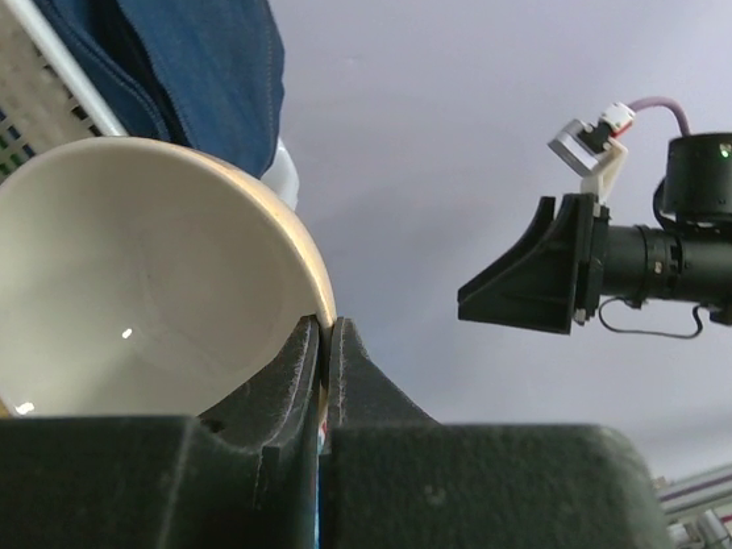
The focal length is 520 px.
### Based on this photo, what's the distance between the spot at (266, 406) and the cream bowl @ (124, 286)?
10.7 cm

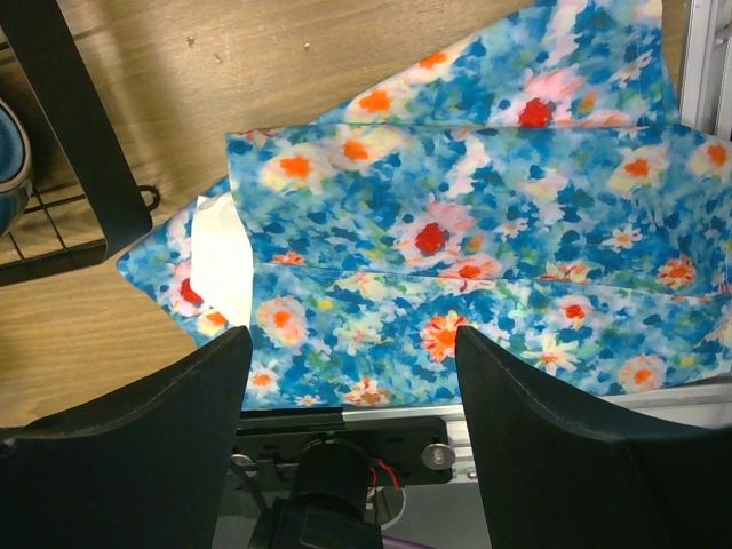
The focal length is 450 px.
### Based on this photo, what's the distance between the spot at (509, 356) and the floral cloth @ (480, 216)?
18.6 cm

